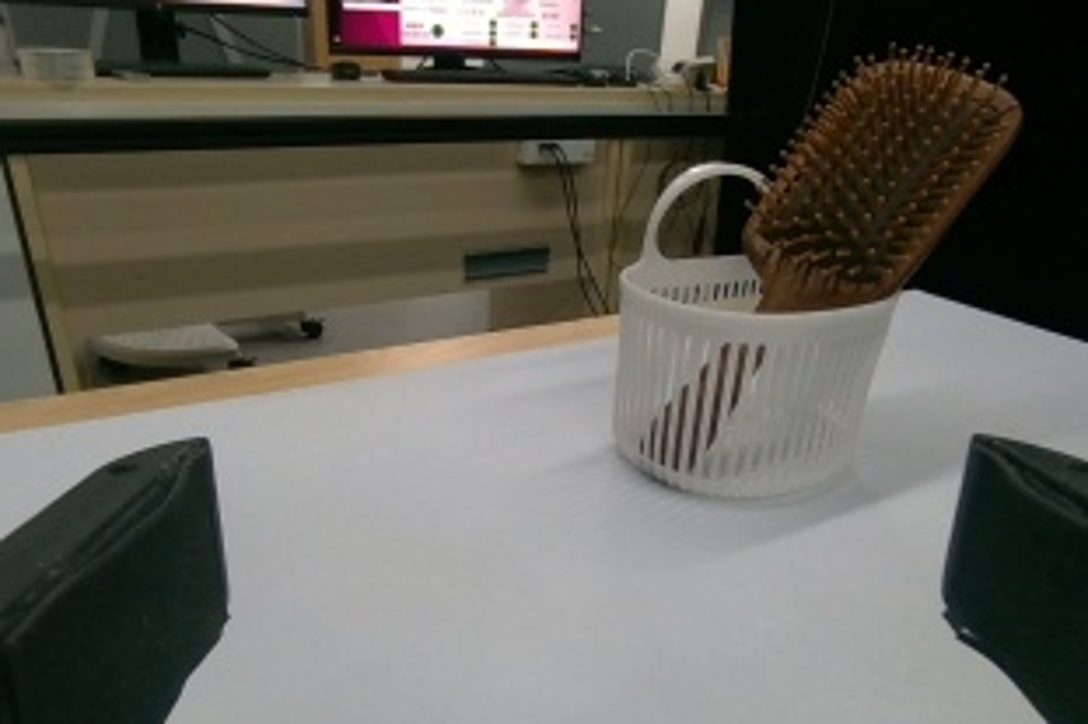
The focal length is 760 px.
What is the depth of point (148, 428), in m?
0.407
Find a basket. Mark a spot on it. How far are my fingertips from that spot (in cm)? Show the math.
Where the fingertips would meet: at (570, 463), depth ≈ 11.2 cm
Basket: at (743, 382), depth ≈ 33.2 cm
Ahead = object depth - fingertip depth = 33.2 - 11.2 = 22.0 cm
Right of the fingertips ≈ 9.7 cm
Down from the fingertips ≈ -2.2 cm
Total distance = sqrt(ahead^2 + right^2 + down^2) = sqrt(22.0^2 + 9.7^2 + (-2.2)^2) = 24.1 cm
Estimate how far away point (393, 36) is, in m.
1.656
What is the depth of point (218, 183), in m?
1.328
